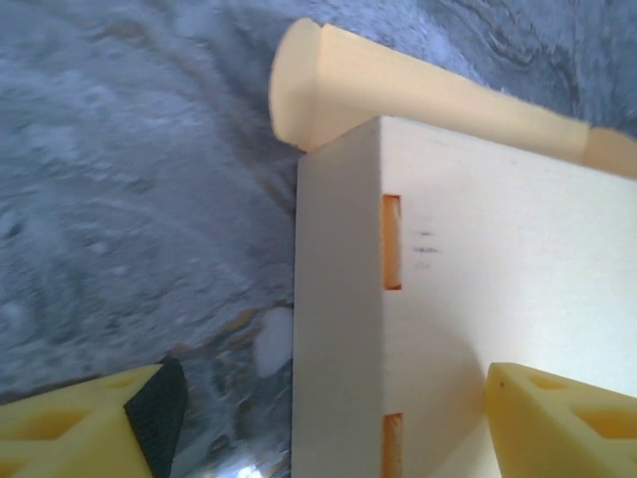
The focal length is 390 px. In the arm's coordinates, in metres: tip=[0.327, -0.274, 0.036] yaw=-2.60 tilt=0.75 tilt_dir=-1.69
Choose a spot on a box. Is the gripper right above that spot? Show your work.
Box: at (478, 280)
Where the gripper would land: (328, 386)
Offset right in the image ≈ 0.032 m
Offset up in the image ≈ 0.025 m
Image right, in the arm's axes = (cos(yaw), sin(yaw)) = (cos(-2.60), sin(-2.60)) = (-0.857, -0.516)
Image up, in the arm's axes = (-sin(yaw), cos(yaw)) = (0.516, -0.857)
Move = offset right * image right + offset up * image up = 0.032 * (-0.857, -0.516) + 0.025 * (0.516, -0.857) = (-0.015, -0.038) m
New position = tip + move = (0.327, -0.274) + (-0.015, -0.038) = (0.312, -0.312) m
Distance to move = sqrt((-0.015)^2 + (-0.038)^2) = 0.041 m
Lined up (within 0.02 m)? 0.041 >= 0.02, so no
